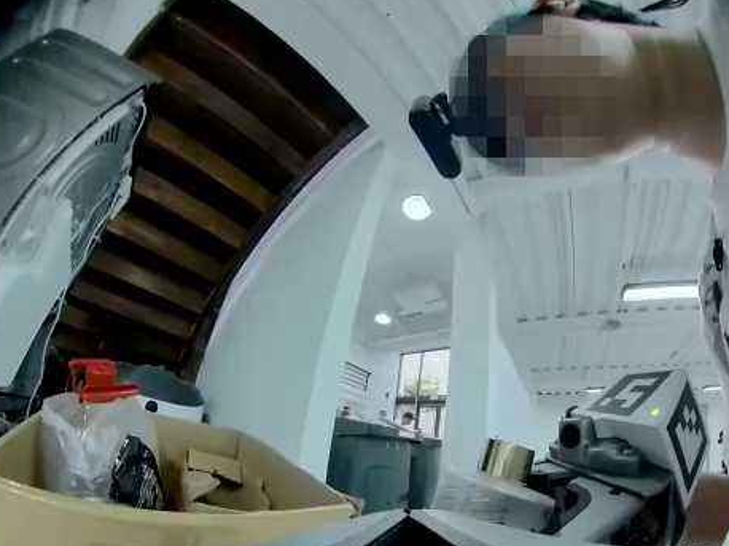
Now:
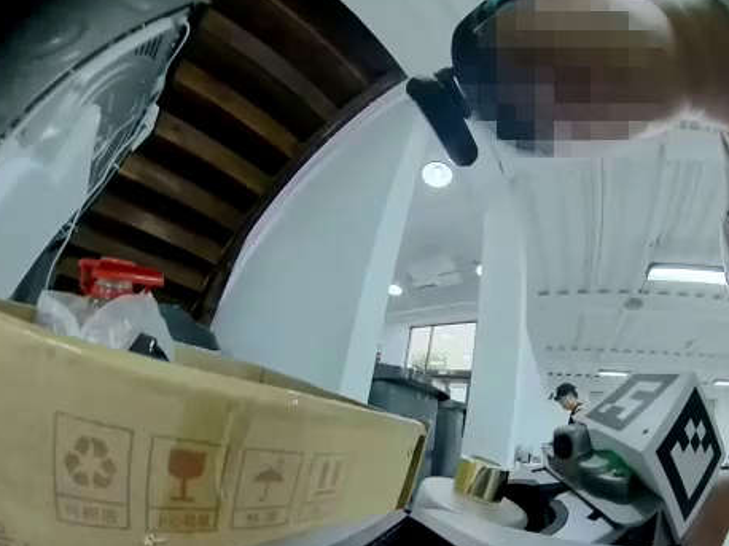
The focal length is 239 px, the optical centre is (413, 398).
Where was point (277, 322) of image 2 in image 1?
[252, 382]
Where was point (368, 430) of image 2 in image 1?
[294, 524]
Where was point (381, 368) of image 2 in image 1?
[346, 425]
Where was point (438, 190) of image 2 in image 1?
[419, 222]
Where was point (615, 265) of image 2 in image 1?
[591, 287]
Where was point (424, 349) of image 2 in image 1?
[415, 374]
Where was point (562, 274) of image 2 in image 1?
[539, 301]
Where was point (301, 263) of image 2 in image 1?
[272, 325]
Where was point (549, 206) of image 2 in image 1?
[520, 237]
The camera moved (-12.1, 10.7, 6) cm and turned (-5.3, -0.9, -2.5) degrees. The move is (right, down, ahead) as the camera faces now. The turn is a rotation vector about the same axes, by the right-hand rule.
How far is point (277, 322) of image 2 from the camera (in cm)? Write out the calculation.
In image 1: (252, 382)
Lens distortion: too large to triangulate
Estimated depth ≈ 78.0 cm
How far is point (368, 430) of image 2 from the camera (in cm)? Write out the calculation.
In image 1: (294, 524)
Lens distortion: too large to triangulate
Estimated depth ≈ 25.3 cm
